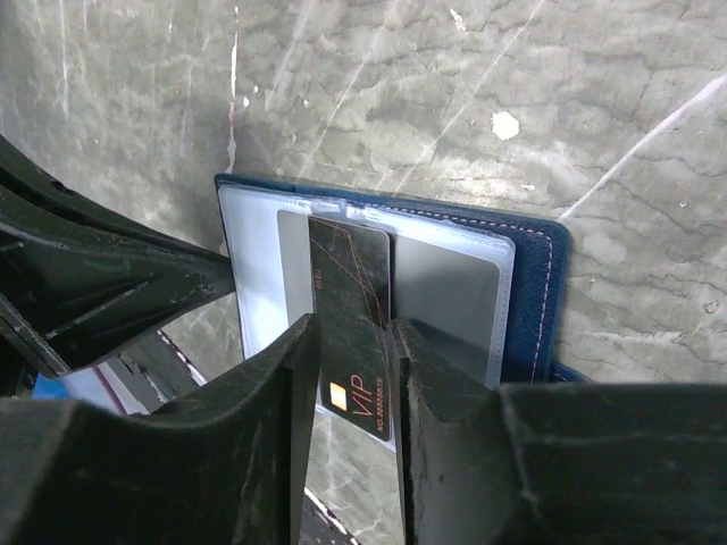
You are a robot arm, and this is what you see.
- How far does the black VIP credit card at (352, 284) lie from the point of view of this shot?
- around 163 mm
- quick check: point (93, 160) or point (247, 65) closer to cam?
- point (247, 65)
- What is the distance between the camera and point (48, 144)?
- around 362 mm
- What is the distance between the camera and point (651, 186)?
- around 99 mm
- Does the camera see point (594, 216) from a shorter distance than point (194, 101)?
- yep
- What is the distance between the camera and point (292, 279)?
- around 184 mm
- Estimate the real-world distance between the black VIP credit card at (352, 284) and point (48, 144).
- around 344 mm
